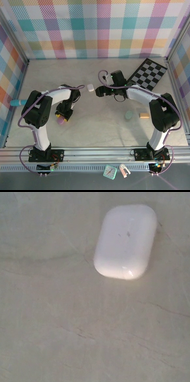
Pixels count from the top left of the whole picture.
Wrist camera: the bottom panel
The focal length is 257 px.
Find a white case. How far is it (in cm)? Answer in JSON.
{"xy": [125, 241], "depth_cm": 19.1}
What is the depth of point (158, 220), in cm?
20.7
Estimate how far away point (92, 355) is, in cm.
20.5
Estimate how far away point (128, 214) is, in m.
0.195
